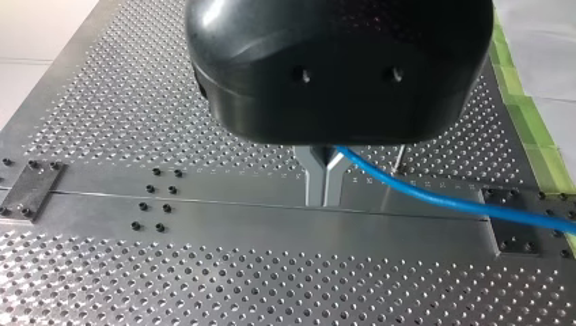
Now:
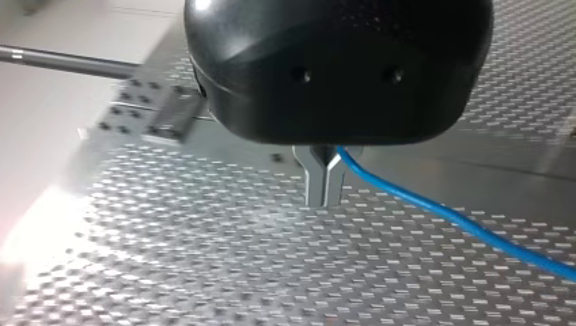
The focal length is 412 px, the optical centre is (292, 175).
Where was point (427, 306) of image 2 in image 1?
out of view
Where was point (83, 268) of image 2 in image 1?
out of view
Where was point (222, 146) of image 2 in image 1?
[80, 220]
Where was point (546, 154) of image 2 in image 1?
[380, 197]
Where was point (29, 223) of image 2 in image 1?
out of view
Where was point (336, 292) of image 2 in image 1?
out of view
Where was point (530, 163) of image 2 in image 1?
[367, 207]
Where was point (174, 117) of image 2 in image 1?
[28, 195]
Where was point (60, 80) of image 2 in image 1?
out of view
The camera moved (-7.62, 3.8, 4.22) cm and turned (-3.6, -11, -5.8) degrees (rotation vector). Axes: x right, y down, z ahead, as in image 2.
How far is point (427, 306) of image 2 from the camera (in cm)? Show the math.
In image 1: out of view, so can't triangulate
Depth by eye ~ 38.3 cm
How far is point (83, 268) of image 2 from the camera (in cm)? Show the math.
In image 1: out of view, so can't triangulate
Depth by eye ~ 42.9 cm
